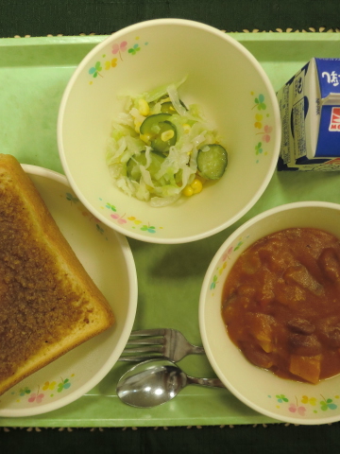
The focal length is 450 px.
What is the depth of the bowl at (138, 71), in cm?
30.2
